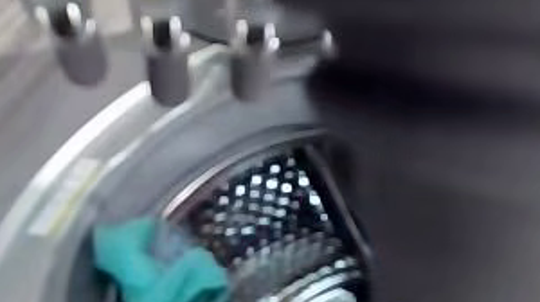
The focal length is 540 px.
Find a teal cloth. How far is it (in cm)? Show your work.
Position in the image: (173, 284)
Opposite edges: (120, 289), (224, 270)
Size in the image = √((224 - 120)² + (289 - 270)²) = 106 px
True size ≈ 8.8 cm
Distance from the camera = focal length × true size / size in the image = 540 × 8.8 / 106 = 44.8 cm
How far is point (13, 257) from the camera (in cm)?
48.0
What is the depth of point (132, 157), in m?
0.508
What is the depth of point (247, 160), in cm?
53.2
